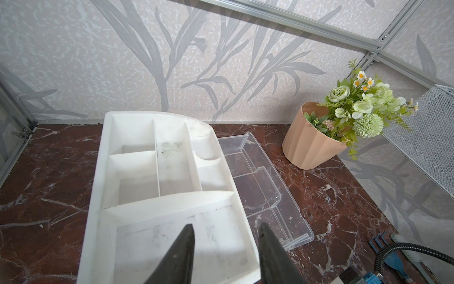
How far is the white plastic organiser at column 164, row 184 from my fingertips? (in cm)
Answer: about 17.5 cm
